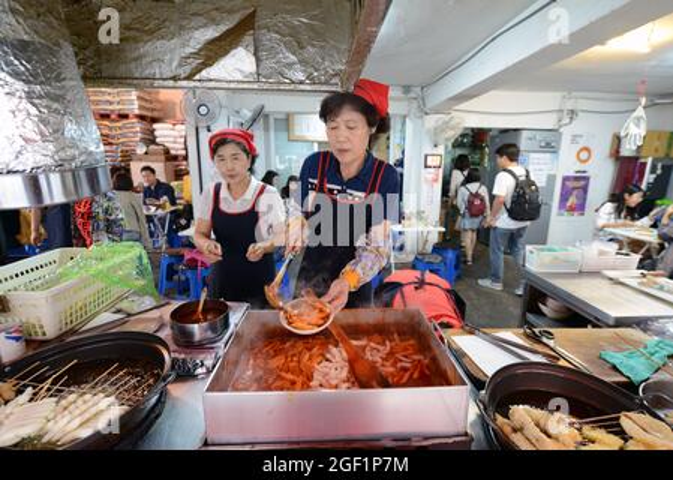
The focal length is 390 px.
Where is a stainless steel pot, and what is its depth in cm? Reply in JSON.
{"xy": [200, 327], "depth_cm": 113.0}
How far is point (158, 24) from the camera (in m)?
1.225
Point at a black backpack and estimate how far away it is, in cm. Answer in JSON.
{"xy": [525, 200], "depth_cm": 356.8}
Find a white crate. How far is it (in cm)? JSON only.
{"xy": [609, 261], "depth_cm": 223.8}
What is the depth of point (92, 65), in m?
1.264
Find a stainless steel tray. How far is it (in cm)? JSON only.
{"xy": [336, 402], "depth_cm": 84.4}
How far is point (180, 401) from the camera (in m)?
1.012
